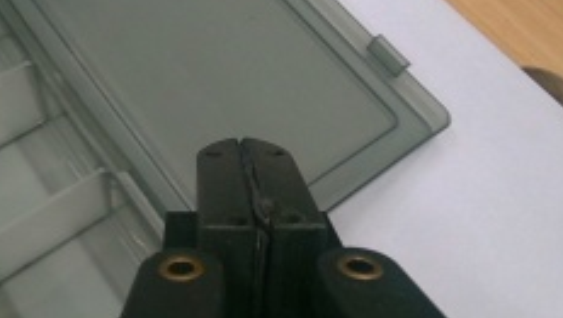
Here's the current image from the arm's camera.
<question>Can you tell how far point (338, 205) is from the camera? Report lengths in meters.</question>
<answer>0.219 meters</answer>
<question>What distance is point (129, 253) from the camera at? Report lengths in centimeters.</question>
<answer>18.9 centimeters</answer>
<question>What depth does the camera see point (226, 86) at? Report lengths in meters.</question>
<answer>0.230 meters</answer>
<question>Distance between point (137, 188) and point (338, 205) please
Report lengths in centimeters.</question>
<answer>9.1 centimeters</answer>
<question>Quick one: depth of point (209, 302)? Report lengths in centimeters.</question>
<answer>6.5 centimeters</answer>
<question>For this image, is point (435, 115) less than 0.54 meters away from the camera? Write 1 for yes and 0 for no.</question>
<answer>1</answer>
